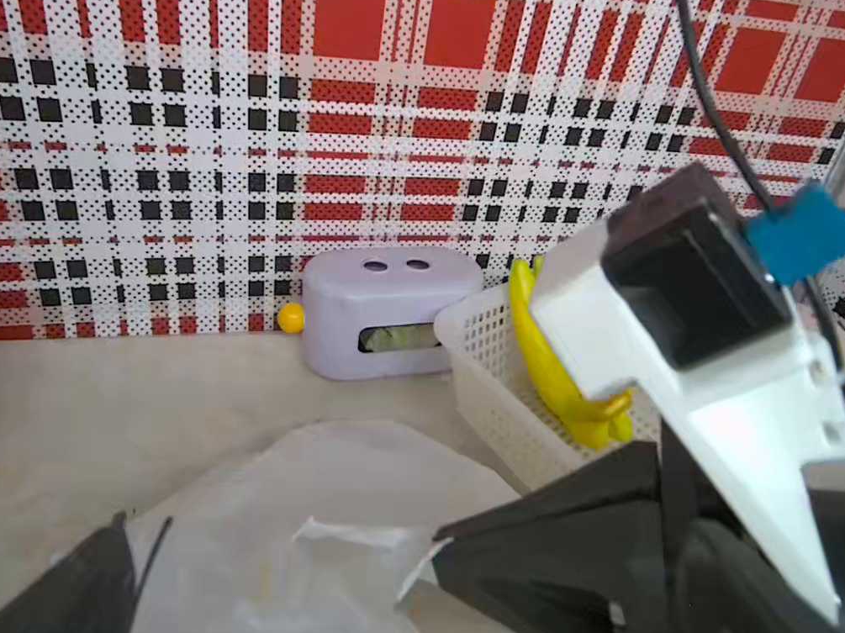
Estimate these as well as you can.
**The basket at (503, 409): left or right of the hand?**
Right.

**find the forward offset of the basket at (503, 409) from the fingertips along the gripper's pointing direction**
321 millimetres.

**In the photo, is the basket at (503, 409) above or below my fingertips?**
Above.

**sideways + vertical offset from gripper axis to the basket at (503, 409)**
90 millimetres to the right, then 269 millimetres down.

